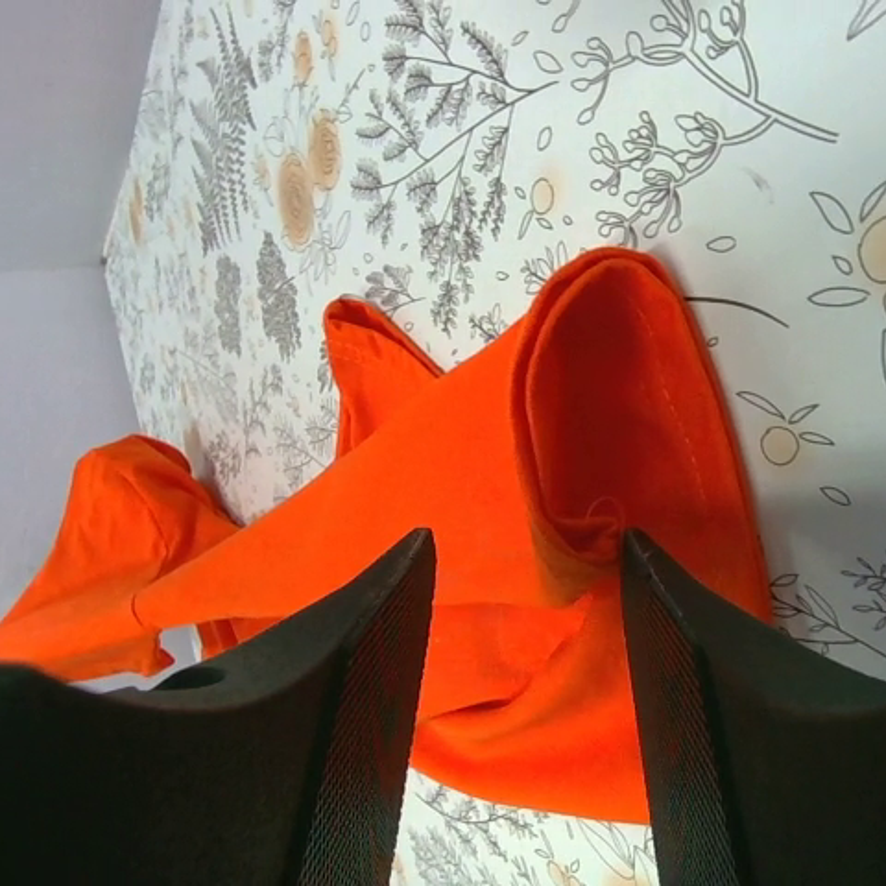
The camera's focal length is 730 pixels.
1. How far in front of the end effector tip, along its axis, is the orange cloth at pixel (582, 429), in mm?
27 mm
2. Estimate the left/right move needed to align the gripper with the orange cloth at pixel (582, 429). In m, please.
0.012 m right
